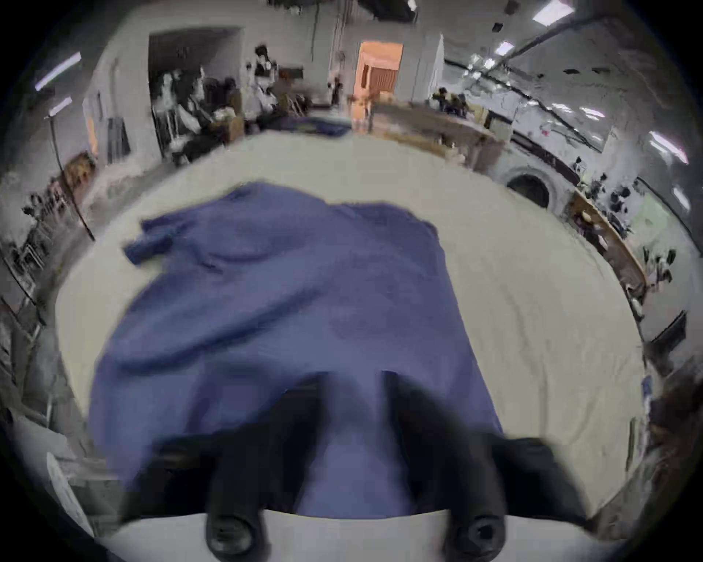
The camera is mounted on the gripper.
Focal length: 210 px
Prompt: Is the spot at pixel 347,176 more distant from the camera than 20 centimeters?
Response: Yes.

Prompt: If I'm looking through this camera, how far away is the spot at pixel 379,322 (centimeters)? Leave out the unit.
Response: 18.8

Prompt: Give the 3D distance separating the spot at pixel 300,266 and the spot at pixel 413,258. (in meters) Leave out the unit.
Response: 0.132

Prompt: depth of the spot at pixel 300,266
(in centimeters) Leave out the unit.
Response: 21.2

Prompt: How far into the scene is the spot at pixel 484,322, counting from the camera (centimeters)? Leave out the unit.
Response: 21.9

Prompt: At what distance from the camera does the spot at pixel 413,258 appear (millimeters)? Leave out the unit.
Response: 243

